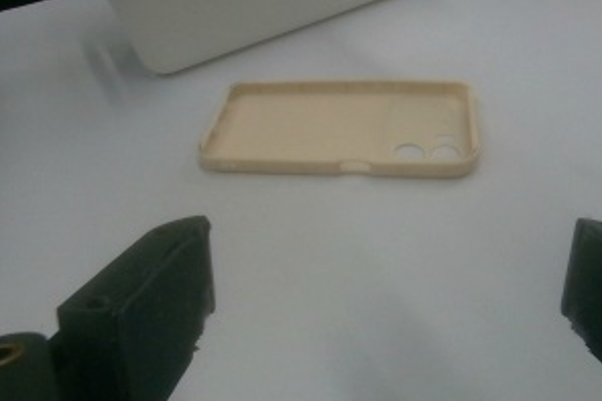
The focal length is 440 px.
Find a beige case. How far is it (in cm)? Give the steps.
Position in the image: (344, 125)
Edges: (213, 124), (477, 131)
Apparent size = √((477 - 213)² + (131 - 124)²) = 264 px
True size ≈ 17.1 cm
Distance = focal length · true size / apparent size = 440 · 17.1 / 264 = 28.5 cm
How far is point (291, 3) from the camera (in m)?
0.352
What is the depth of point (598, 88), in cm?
29.2
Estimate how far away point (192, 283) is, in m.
0.084
